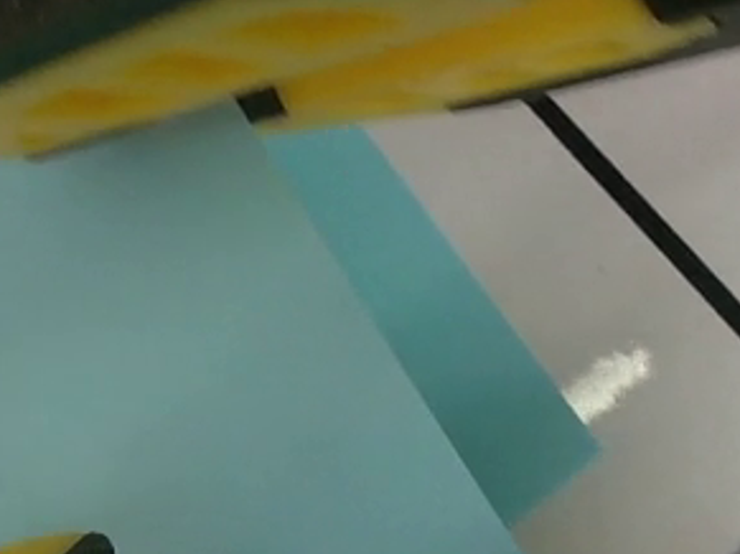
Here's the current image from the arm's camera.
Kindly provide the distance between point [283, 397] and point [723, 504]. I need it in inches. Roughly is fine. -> ~3 inches
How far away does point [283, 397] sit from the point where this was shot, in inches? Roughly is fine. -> ~6 inches
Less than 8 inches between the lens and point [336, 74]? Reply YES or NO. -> YES
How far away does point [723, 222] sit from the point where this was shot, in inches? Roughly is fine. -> ~6 inches
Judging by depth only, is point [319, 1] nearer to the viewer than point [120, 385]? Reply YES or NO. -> YES
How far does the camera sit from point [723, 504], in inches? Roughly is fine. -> ~6 inches
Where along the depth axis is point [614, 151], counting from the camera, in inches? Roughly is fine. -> ~6 inches
